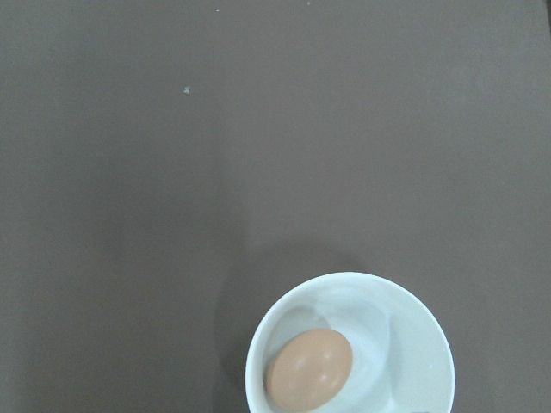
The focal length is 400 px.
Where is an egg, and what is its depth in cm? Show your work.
Position in the image: (308, 370)
Opposite edges: (285, 345), (335, 395)
Size in the image = sqrt((335 - 285)^2 + (395 - 345)^2) = 71 px
Real size ≈ 4.3 cm
Distance = focal length * real size / size in the image = 400 * 4.3 / 71 = 24.2 cm
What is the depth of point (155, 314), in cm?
27.7
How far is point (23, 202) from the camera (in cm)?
28.9
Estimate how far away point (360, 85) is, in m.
0.298
